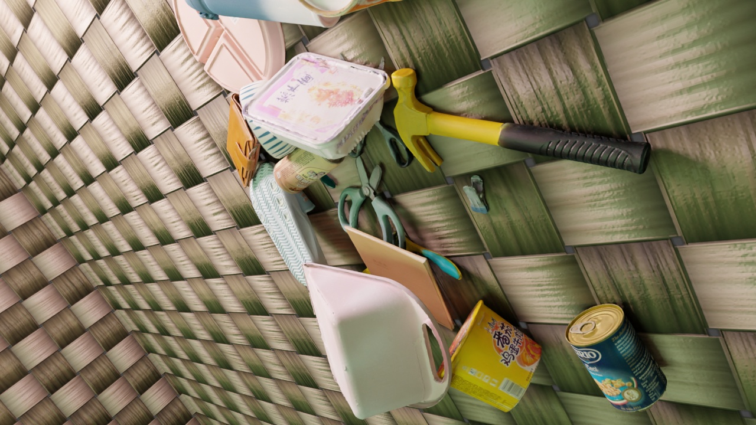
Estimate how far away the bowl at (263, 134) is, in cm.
80.1
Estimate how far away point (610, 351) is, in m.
0.63
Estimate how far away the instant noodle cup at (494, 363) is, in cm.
78.9
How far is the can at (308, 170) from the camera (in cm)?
83.5
